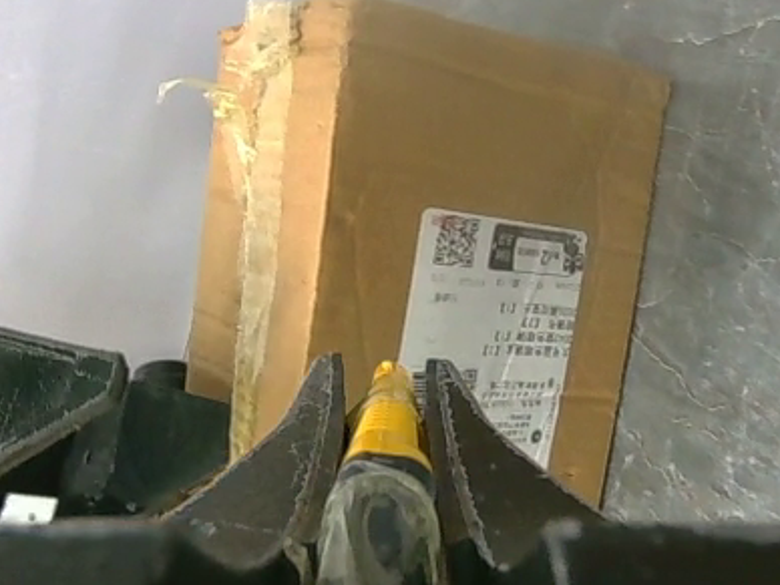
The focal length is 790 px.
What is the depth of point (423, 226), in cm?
23.8
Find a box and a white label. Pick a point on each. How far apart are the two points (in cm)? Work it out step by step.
Box: pixel (439, 198), depth ≈ 23.9 cm
White label: pixel (493, 282), depth ≈ 25.8 cm
Offset across the image ≈ 3.2 cm
Depth offset = 25.8 - 23.9 = 1.9 cm
Distance = √(offset across the image² + depth offset²) = √(3.2² + 1.9²) = 3.7 cm
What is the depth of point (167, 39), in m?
0.62
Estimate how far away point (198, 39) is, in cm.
63.3
